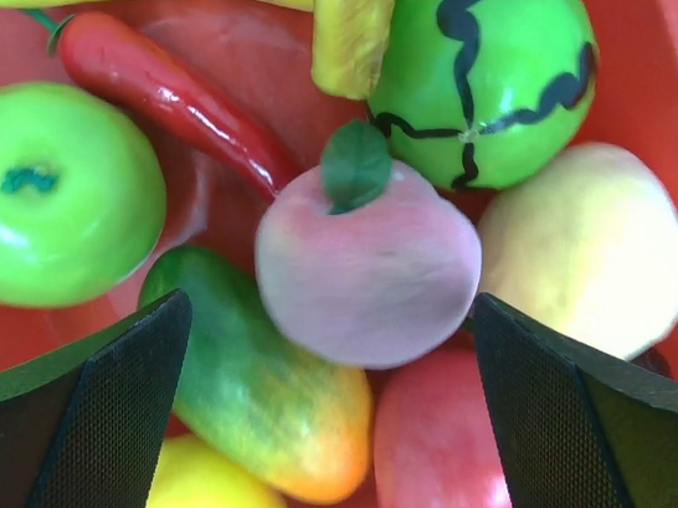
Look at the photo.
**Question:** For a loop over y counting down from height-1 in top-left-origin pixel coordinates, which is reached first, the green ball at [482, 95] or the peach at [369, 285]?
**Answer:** the peach

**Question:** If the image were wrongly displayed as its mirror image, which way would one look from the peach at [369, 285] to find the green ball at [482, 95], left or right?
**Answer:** left

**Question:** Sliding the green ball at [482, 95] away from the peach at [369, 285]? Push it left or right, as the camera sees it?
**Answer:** right

